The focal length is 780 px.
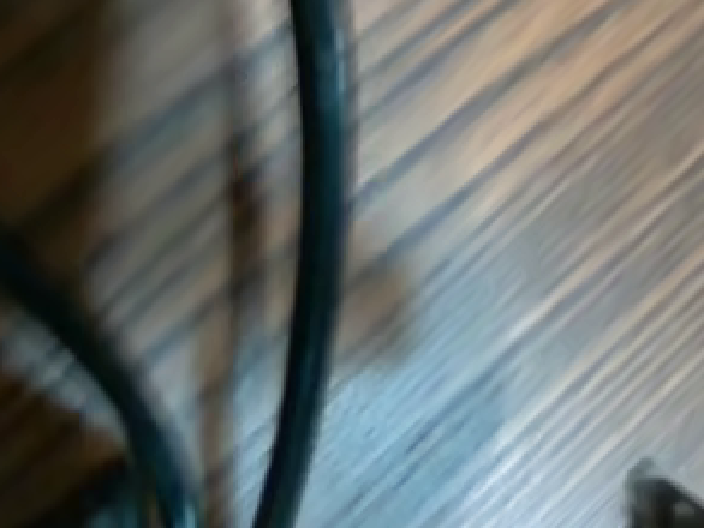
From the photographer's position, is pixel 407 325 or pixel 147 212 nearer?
pixel 147 212

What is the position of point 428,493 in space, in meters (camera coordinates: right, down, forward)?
(0.012, 0.036, 0.123)

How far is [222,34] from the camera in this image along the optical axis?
8.3cm

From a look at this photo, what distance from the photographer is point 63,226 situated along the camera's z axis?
3.27 inches

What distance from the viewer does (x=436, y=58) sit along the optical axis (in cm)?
9.5

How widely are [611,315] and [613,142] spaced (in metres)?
0.03

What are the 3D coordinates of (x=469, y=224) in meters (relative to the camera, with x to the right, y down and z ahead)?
(0.016, -0.006, 0.107)

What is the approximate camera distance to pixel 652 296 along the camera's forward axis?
0.13 meters

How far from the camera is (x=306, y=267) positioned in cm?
9.8

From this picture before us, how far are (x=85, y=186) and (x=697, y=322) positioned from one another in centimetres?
10.8

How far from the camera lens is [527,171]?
10.8 centimetres

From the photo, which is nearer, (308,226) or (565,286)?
(308,226)

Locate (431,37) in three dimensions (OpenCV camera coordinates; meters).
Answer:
(0.010, -0.028, 0.094)

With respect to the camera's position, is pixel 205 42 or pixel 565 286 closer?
pixel 205 42

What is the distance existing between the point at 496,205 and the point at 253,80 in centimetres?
4.0

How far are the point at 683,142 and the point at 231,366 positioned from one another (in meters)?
0.08

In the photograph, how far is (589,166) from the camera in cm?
11.3

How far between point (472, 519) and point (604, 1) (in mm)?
84

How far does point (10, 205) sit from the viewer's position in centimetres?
8.0

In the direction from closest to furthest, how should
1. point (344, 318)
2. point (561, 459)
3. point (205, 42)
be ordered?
point (205, 42)
point (344, 318)
point (561, 459)

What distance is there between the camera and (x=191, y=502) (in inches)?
4.05

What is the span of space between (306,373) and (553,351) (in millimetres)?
43

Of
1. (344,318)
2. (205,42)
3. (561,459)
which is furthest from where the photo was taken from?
(561,459)
